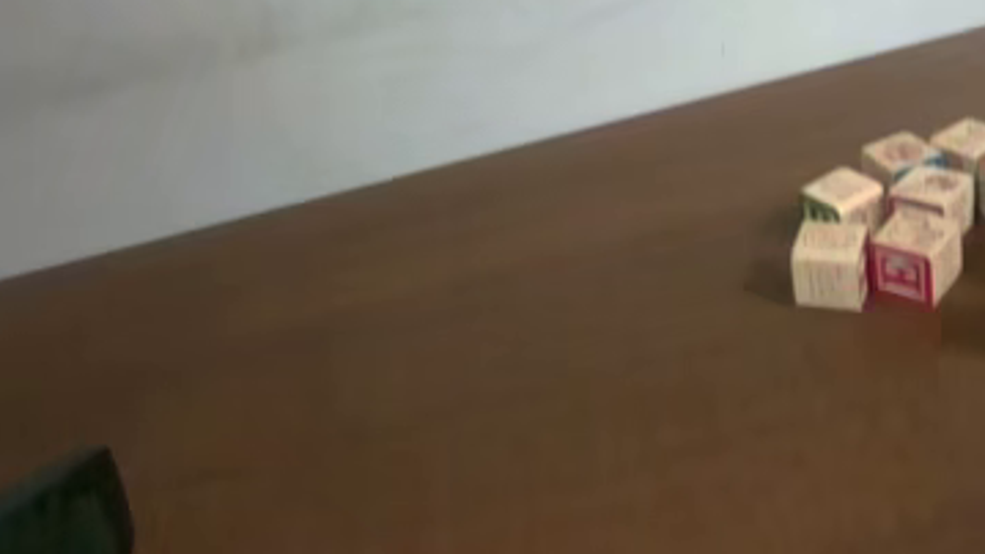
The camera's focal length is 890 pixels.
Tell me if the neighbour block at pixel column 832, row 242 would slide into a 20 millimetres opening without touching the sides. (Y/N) N
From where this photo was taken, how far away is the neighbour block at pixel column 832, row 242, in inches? 16.2 inches
